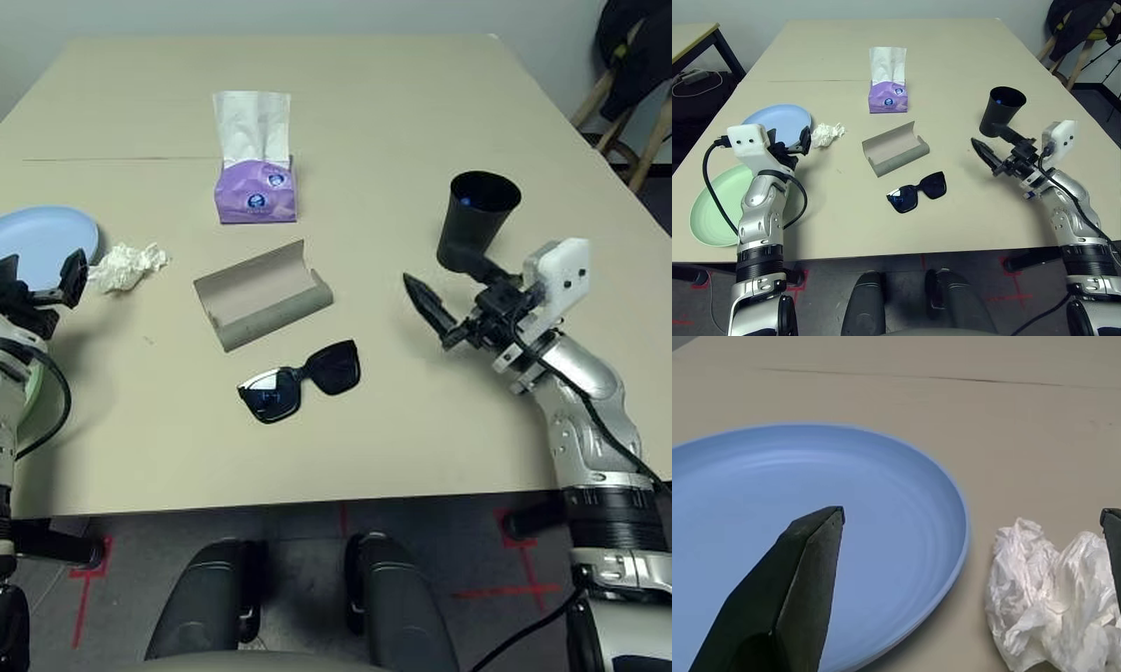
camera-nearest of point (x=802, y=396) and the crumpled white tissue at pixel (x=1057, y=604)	the crumpled white tissue at pixel (x=1057, y=604)
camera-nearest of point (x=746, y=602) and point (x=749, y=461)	point (x=746, y=602)
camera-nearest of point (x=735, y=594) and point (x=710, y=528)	point (x=735, y=594)
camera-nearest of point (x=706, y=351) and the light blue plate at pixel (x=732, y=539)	the light blue plate at pixel (x=732, y=539)
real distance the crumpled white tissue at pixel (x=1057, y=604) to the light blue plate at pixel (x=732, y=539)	6.4 in
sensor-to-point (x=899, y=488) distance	10.4 in
